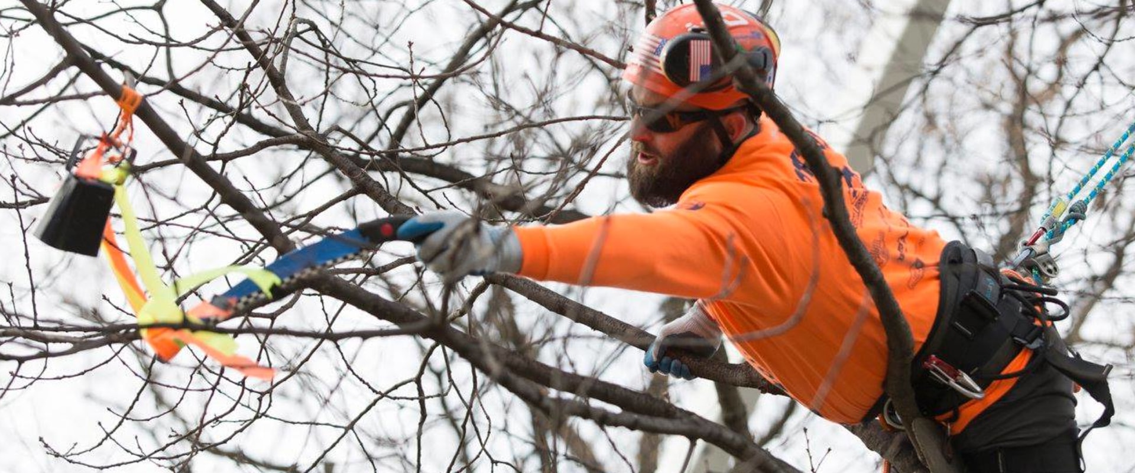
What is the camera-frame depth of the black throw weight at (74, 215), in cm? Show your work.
Edge pixels: (86, 178), (64, 251)
Physical span across the view ≈ 14.0 cm
Span in the image = √((86 − 64)² + (251 − 178)²) = 76 px
Focal length ≈ 2500 px
Depth = focal length × physical span / span in the image = 2500 × 14.0 / 76 = 460.5 cm
